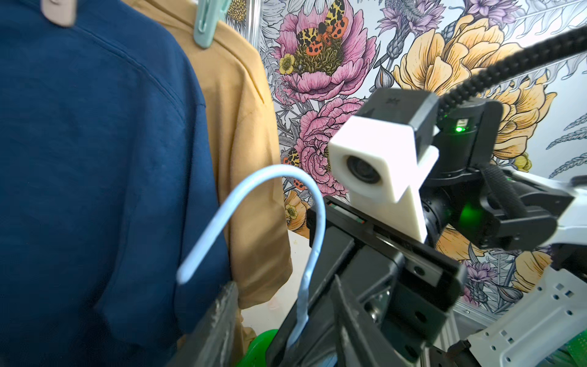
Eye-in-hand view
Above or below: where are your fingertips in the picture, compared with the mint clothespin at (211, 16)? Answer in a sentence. In the picture, the fingertips are below the mint clothespin at (211, 16).
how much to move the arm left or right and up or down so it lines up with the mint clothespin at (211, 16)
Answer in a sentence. To face the mint clothespin at (211, 16) head-on, the hand should translate 5.5 cm to the left and 11.9 cm up.
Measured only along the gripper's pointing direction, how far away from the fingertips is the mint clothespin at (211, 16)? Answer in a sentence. The fingertips would come level with the mint clothespin at (211, 16) after a forward move of 12.0 cm.
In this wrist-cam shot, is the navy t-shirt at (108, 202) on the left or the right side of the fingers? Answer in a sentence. Relative to the gripper, the navy t-shirt is on the left.
